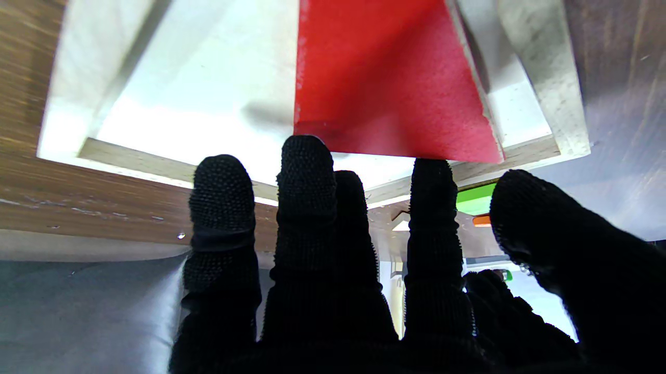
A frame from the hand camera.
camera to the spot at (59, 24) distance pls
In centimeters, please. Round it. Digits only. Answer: 7
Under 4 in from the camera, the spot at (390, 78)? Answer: yes
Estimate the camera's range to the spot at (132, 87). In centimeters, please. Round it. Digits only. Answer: 8
